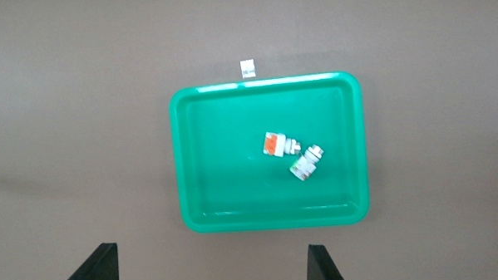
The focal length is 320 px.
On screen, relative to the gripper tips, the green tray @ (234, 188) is higher.
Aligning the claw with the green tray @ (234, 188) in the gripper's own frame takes 1.0 cm right and 8.5 cm down.
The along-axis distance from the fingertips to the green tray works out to 43.4 cm.
